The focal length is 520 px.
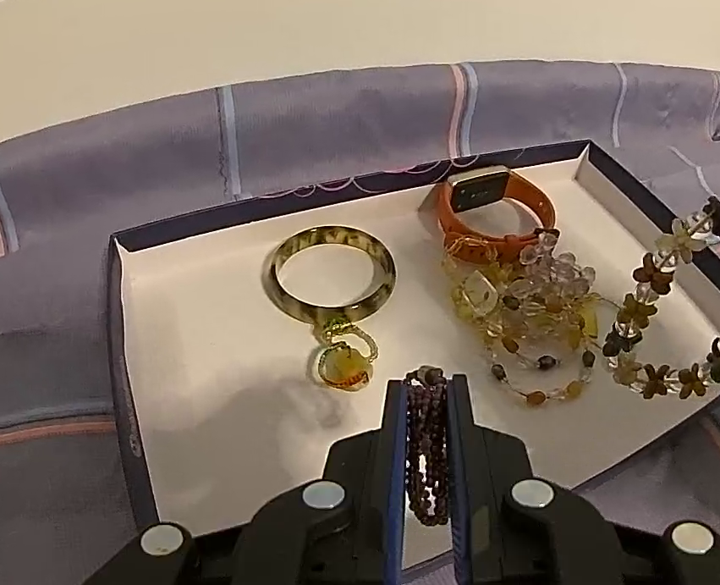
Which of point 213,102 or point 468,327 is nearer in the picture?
point 468,327

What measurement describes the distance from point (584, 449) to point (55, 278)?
0.274m

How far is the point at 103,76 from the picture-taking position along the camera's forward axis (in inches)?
10.93

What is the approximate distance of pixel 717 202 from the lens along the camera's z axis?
12.1 centimetres

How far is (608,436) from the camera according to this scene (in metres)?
0.200

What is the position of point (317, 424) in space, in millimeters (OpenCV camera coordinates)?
(-18, 53, 205)

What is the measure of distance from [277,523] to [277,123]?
28.8 centimetres

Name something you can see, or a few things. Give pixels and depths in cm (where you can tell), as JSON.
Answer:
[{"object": "mottled green bangle", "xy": [334, 272]}, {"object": "shallow white-lined box", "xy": [140, 359], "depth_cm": 22.1}, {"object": "brown-and-clear flower-bead necklace", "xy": [664, 333]}, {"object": "dark purple bead bracelet", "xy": [424, 464]}, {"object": "orange watch", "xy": [495, 210], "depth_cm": 29.9}]

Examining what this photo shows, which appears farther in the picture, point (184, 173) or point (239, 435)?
point (184, 173)

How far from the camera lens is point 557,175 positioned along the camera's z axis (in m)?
0.320

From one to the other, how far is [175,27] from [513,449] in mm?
301

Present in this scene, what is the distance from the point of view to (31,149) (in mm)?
274

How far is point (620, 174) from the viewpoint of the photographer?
0.294 metres

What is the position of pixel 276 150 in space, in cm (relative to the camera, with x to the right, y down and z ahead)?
(-5.7, -9.3, 33.1)

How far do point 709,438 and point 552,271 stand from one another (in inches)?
4.53

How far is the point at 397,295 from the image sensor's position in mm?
253

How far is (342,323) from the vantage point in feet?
0.764

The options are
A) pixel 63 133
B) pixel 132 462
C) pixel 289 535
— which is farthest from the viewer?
pixel 63 133
